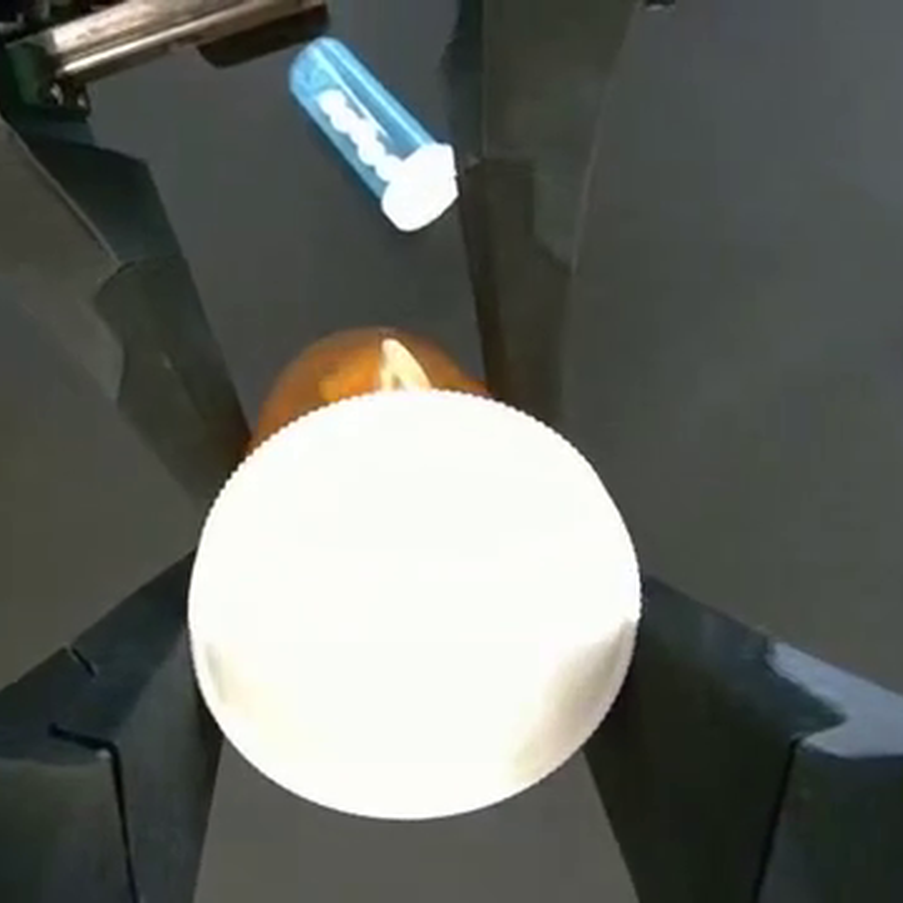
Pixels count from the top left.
Dragging both straight at the camera, does the white cap at pixel [415, 598] reach it before the blue bottle at pixel [402, 161]?
yes
If a fog effect that thickens with distance were added to this image, which of the blue bottle at pixel [402, 161] or the white cap at pixel [415, 598] would stay more clearly visible?
the white cap
